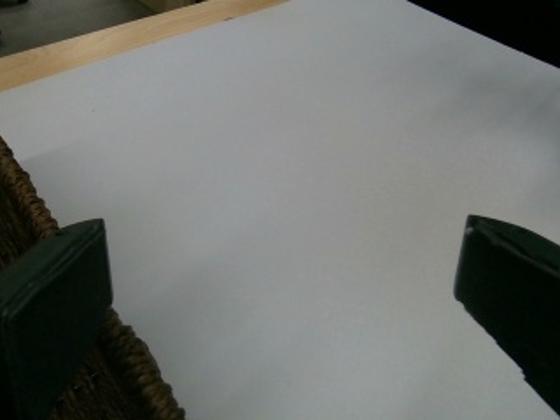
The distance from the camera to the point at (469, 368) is 9 inches.
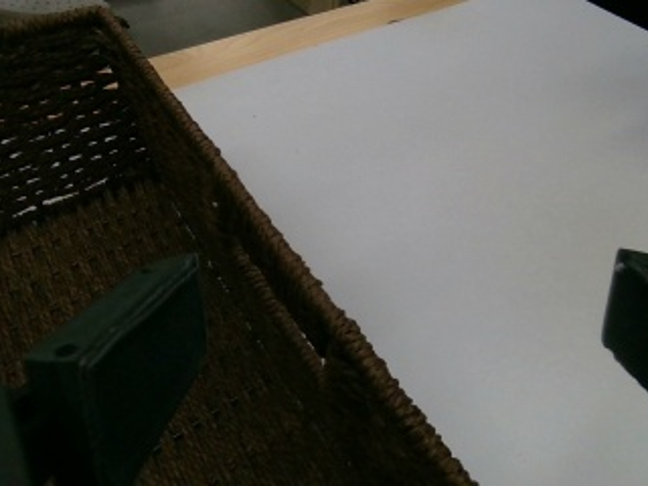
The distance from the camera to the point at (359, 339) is 5 inches.
